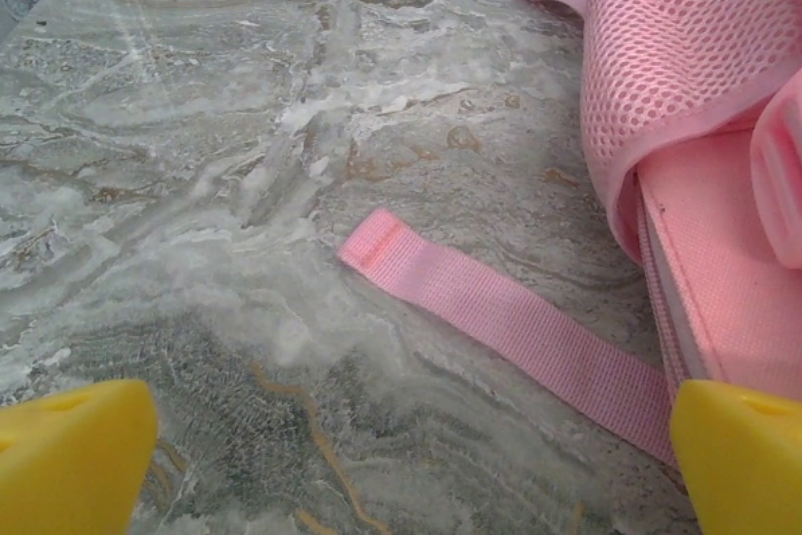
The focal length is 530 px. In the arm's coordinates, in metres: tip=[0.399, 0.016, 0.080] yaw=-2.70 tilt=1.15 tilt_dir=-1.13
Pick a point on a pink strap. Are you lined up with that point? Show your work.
Pink strap: pixel (599, 379)
Going straight down, the gripper lands at: (409, 495)
Error right in the picture ~ 0.058 m
Error up in the picture ~ 0.032 m
Picture right, in the arm's axes = (cos(yaw), sin(yaw)) = (cos(-2.70), sin(-2.70)) = (-0.904, -0.427)
Picture up, in the arm's axes = (-sin(yaw), cos(yaw)) = (0.427, -0.904)
Move = error right * picture right + error up * picture up = 0.058 * (-0.904, -0.427) + 0.032 * (0.427, -0.904) = (-0.039, -0.054) m
New position = tip + move = (0.399, 0.016) + (-0.039, -0.054) = (0.360, -0.038) m
Distance to move = sqrt((-0.039)**2 + (-0.054)**2) = 0.067 m
Lined up (within 0.02 m)? 0.067 >= 0.02, so no
